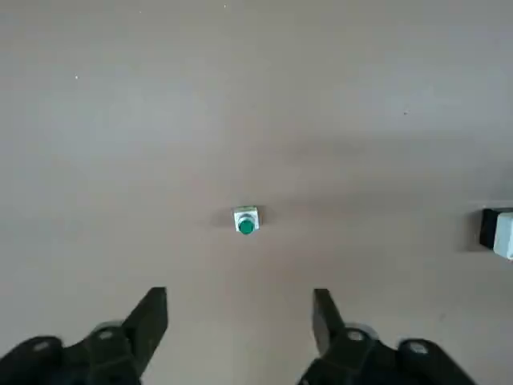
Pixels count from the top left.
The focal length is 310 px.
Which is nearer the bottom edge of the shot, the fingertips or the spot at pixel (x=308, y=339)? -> the spot at pixel (x=308, y=339)
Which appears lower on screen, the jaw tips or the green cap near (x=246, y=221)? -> the jaw tips
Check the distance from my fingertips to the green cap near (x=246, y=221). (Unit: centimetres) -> 33.2 cm
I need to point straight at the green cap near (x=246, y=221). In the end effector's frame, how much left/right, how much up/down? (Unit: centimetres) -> left: 1.5 cm, down: 3.0 cm
